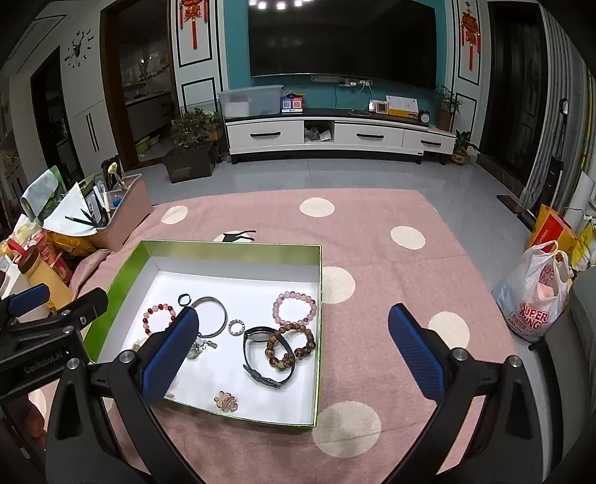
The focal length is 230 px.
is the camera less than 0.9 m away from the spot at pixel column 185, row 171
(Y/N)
N

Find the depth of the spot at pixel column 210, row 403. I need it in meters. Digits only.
0.19

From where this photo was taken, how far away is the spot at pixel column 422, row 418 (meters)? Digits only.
0.17

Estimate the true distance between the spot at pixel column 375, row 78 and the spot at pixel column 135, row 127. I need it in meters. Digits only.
2.88

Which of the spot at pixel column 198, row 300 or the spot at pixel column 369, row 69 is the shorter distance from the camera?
spot at pixel column 198, row 300

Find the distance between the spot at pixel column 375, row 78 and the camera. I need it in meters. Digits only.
1.50

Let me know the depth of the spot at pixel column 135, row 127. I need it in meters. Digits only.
2.20

